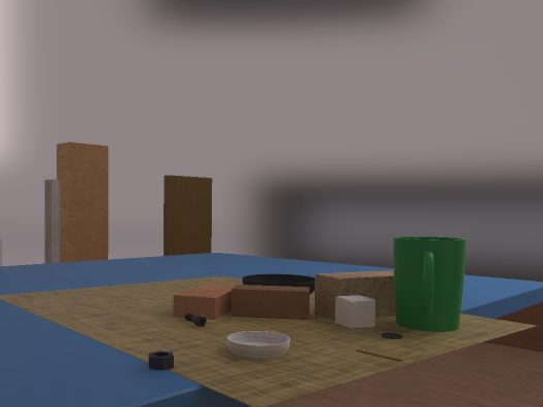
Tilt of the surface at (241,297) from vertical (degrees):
0
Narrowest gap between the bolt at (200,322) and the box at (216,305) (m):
0.021
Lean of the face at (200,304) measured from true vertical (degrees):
0
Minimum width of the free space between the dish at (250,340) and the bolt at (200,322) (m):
0.091
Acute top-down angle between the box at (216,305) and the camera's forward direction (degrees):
14
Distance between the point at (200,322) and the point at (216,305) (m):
0.046
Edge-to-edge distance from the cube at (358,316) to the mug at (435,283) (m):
0.029
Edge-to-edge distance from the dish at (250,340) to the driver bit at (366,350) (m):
0.062
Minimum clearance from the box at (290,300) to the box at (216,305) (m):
0.005
